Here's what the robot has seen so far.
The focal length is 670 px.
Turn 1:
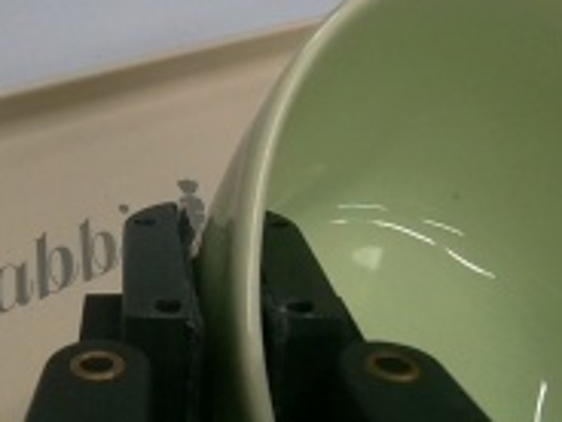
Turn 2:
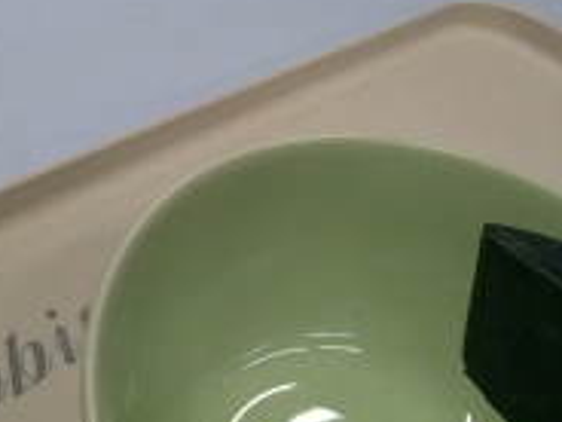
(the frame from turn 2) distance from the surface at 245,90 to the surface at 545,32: 16.5 cm
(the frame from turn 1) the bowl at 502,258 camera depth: 14.8 cm
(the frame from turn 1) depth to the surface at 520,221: 14.4 cm
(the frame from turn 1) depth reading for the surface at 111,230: 18.3 cm
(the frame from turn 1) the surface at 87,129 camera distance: 19.4 cm
